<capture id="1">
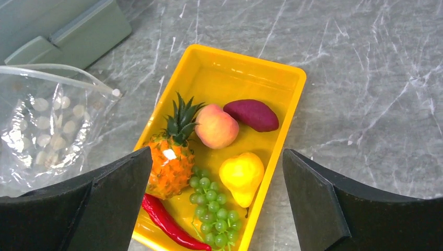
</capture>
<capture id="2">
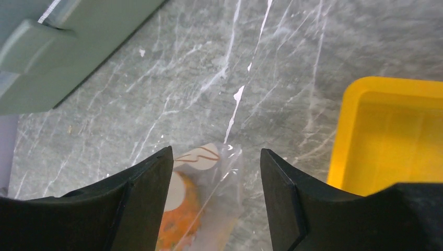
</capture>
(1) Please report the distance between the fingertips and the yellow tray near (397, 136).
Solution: 18.9 centimeters
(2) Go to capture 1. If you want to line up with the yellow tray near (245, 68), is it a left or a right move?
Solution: right
